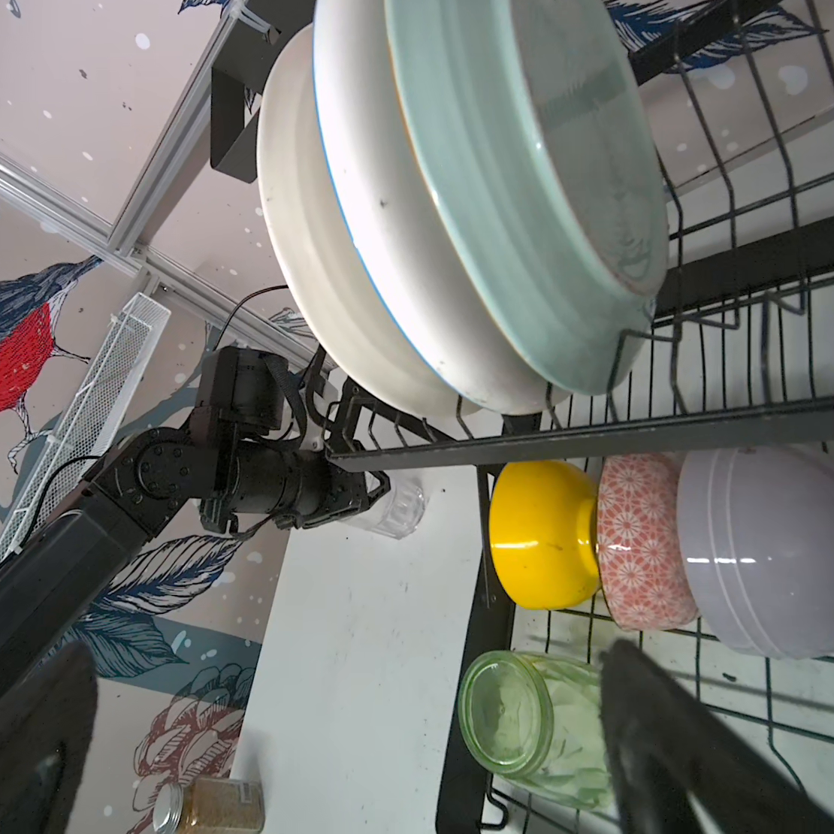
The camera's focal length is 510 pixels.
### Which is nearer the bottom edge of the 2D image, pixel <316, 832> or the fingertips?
Pixel <316, 832>.

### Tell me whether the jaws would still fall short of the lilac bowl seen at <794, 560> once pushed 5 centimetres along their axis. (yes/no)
Yes.

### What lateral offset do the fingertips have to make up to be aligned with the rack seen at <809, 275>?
33.5 centimetres to the right.

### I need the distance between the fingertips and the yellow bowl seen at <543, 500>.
About 29.6 centimetres.

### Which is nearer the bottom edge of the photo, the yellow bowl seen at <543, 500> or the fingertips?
The fingertips.

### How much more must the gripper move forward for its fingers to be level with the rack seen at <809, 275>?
About 28.9 centimetres.

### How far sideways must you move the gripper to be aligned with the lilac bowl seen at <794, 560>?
21.1 centimetres to the right.

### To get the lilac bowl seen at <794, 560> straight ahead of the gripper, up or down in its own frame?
Down.

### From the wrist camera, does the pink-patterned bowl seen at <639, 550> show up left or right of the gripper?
Right.

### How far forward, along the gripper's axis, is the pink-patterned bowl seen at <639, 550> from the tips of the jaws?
About 15.2 centimetres.

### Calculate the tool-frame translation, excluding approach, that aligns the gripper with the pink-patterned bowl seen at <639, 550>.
16.8 centimetres to the right; 12.6 centimetres down.

